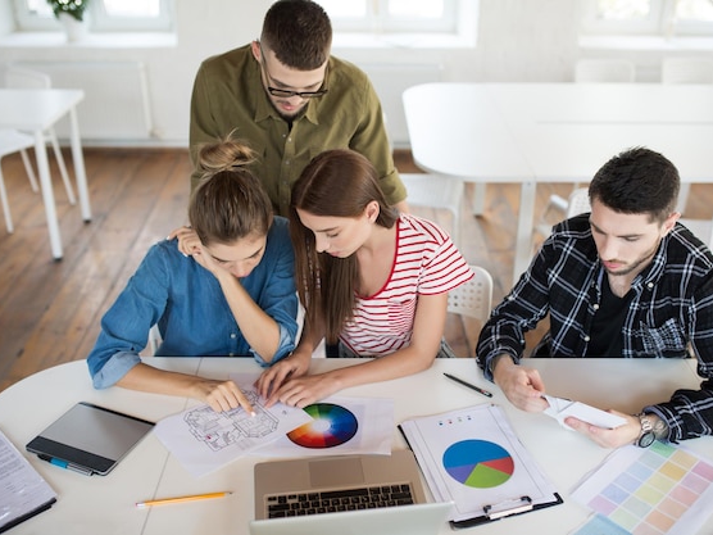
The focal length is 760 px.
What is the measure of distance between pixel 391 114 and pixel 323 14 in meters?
3.26

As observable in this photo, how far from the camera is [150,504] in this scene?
4.61 ft

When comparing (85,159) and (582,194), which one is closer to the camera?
(582,194)

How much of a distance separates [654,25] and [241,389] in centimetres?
470

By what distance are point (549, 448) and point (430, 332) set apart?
1.35ft

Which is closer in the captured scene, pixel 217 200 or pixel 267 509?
pixel 267 509

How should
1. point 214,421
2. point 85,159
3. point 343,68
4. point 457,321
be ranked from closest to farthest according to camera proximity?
point 214,421
point 343,68
point 457,321
point 85,159

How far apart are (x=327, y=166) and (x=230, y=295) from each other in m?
0.38

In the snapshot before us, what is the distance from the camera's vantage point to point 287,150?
219 centimetres

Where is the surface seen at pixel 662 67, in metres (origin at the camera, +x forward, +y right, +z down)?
(4.65, 1.88, -1.23)

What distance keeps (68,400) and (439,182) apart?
84.2 inches

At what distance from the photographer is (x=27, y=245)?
3.98 m

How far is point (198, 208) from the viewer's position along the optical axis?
65.2 inches

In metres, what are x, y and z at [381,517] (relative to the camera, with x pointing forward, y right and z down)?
(1.22, 0.04, 0.40)

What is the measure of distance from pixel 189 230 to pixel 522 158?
1823 mm

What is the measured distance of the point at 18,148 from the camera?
157 inches

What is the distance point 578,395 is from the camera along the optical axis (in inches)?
67.4

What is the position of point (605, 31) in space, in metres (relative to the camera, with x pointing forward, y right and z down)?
(5.30, 1.75, -1.65)

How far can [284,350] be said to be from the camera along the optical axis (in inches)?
71.9

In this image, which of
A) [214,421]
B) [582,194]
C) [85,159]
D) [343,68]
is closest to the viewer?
[214,421]

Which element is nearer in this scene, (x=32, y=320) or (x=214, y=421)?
(x=214, y=421)

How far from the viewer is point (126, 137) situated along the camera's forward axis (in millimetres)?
5204

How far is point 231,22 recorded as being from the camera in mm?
4809
